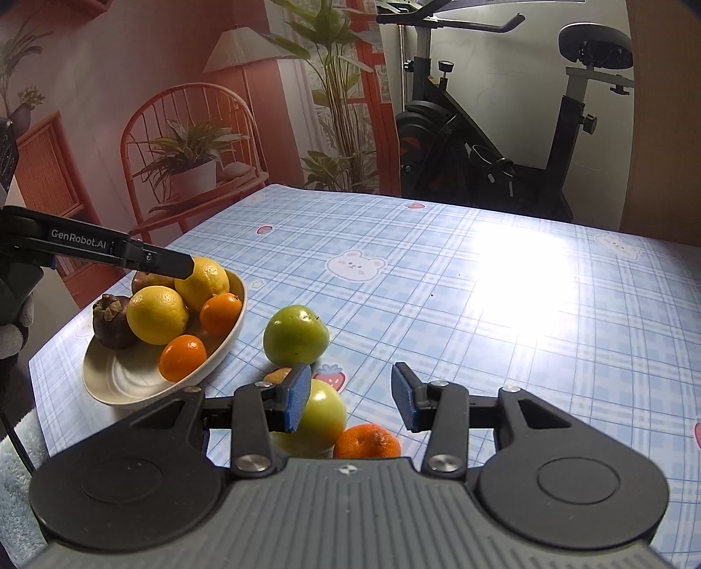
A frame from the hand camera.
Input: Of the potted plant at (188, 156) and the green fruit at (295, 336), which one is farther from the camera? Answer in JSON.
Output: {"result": "potted plant"}
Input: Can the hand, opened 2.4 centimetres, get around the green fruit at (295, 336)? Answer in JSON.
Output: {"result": false}
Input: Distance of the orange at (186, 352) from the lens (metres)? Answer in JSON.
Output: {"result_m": 0.229}
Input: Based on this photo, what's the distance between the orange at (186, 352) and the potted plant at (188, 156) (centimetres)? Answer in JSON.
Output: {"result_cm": 77.0}
